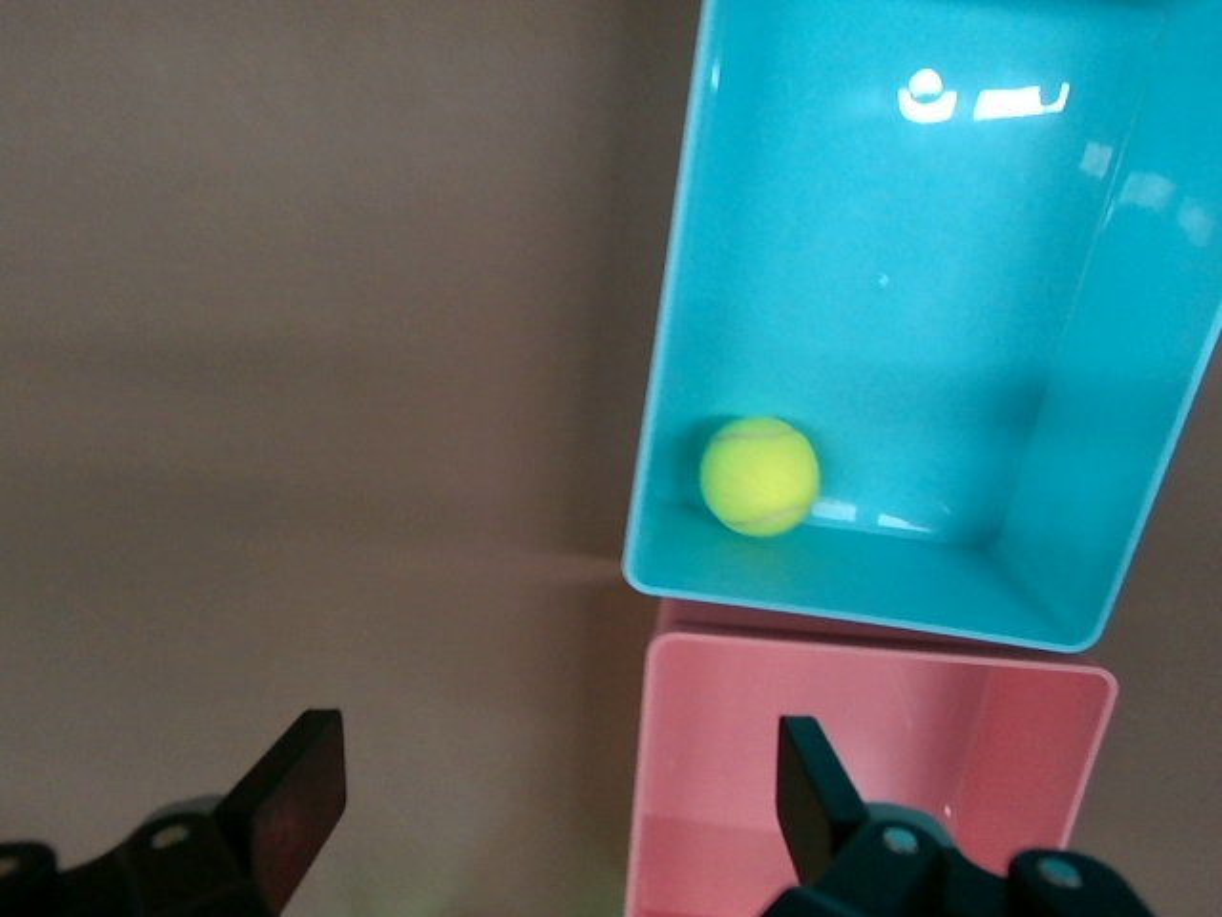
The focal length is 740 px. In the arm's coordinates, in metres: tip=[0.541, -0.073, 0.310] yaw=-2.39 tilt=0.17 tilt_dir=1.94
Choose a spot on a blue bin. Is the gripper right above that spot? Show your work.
Blue bin: pixel (944, 258)
Where the gripper would land: (621, 436)
Offset right in the picture ≈ 0.176 m
Offset up in the picture ≈ 0.097 m
Picture right, in the arm's axes = (cos(yaw), sin(yaw)) = (cos(-2.39), sin(-2.39)) = (-0.731, -0.683)
Picture up, in the arm's axes = (-sin(yaw), cos(yaw)) = (0.683, -0.731)
Move = offset right × picture right + offset up × picture up = 0.176 × (-0.731, -0.683) + 0.097 × (0.683, -0.731) = (-0.062, -0.191) m
Target = tip + move = (0.541, -0.073) + (-0.062, -0.191) = (0.479, -0.264) m
Distance to move = √((-0.062)² + (-0.191)²) = 0.201 m
Lined up (within 0.02 m)? 0.201 ≥ 0.02, so no
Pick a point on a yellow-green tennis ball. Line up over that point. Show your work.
Yellow-green tennis ball: pixel (757, 467)
Where the gripper would land: (621, 436)
Offset right in the picture ≈ 0.072 m
Offset up in the picture ≈ -0.005 m
Picture right, in the arm's axes = (cos(yaw), sin(yaw)) = (cos(-2.39), sin(-2.39)) = (-0.731, -0.683)
Picture up, in the arm's axes = (-sin(yaw), cos(yaw)) = (0.683, -0.731)
Move = offset right × picture right + offset up × picture up = 0.072 × (-0.731, -0.683) + (-0.005) × (0.683, -0.731) = (-0.056, -0.046) m
Target = tip + move = (0.541, -0.073) + (-0.056, -0.046) = (0.485, -0.119) m
Distance to move = √((-0.056)² + (-0.046)²) = 0.072 m
Lined up already (within 0.02 m)? 0.072 ≥ 0.02, so no
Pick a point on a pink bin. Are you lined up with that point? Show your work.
Pink bin: pixel (978, 740)
Where the gripper would land: (621, 436)
Offset right in the picture ≈ 0.231 m
Offset up in the picture ≈ -0.206 m
Picture right, in the arm's axes = (cos(yaw), sin(yaw)) = (cos(-2.39), sin(-2.39)) = (-0.731, -0.683)
Picture up, in the arm's axes = (-sin(yaw), cos(yaw)) = (0.683, -0.731)
Move = offset right × picture right + offset up × picture up = 0.231 × (-0.731, -0.683) + (-0.206) × (0.683, -0.731) = (-0.310, -0.007) m
Target = tip + move = (0.541, -0.073) + (-0.310, -0.007) = (0.231, -0.080) m
Distance to move = √((-0.310)² + (-0.007)²) = 0.310 m
Lined up (within 0.02 m)? 0.310 ≥ 0.02, so no
